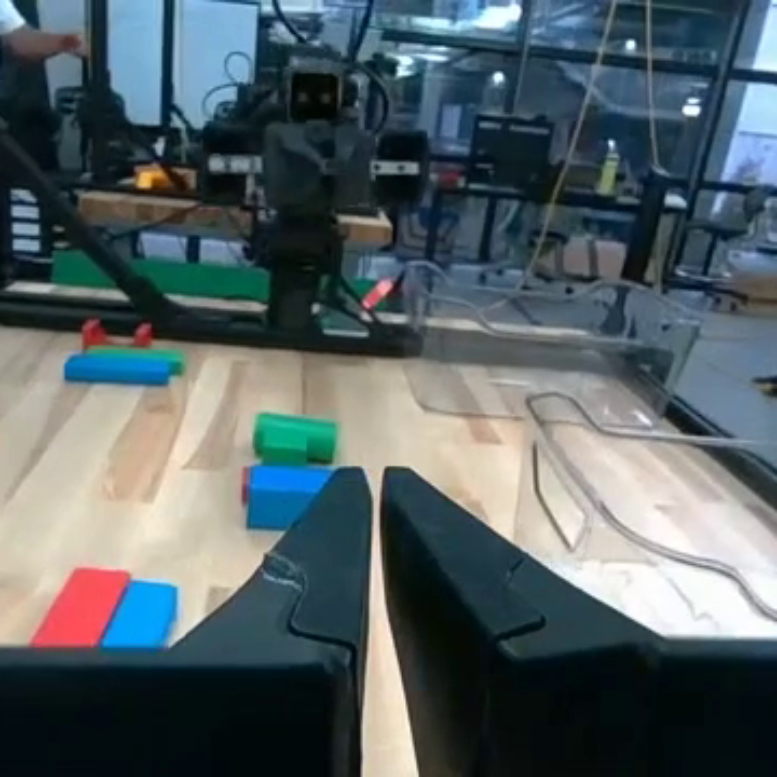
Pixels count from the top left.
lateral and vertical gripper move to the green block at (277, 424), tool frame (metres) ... left: 0.04, then down: 0.13
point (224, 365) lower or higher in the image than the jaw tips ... higher
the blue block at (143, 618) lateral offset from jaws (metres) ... left: 0.09
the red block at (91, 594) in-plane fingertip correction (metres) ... left: 0.12, then down: 0.16
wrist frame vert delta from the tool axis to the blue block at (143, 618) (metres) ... down: 0.16
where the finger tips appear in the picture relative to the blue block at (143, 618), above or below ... above
